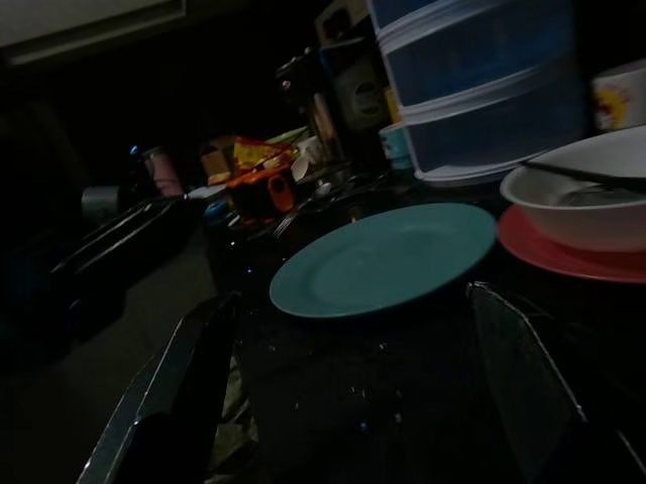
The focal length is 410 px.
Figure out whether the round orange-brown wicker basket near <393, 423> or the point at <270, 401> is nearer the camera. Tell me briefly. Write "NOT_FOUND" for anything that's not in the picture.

NOT_FOUND

